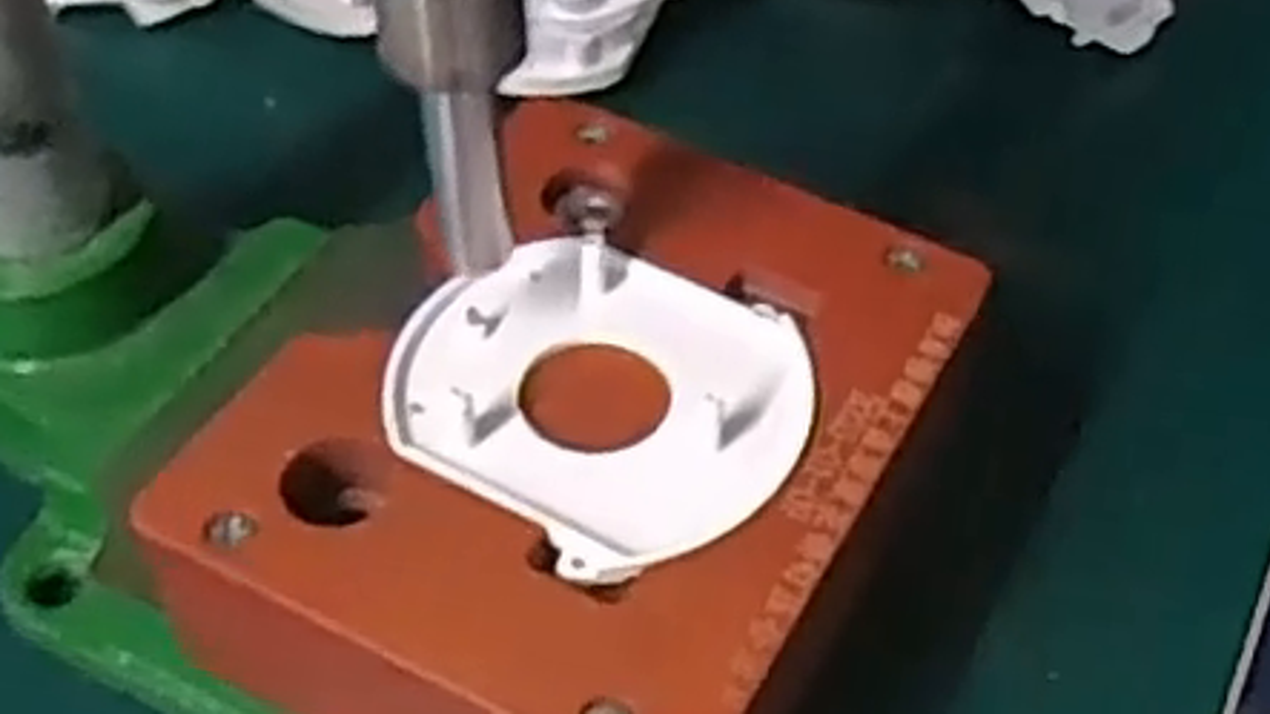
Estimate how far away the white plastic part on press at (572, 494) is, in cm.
27.7
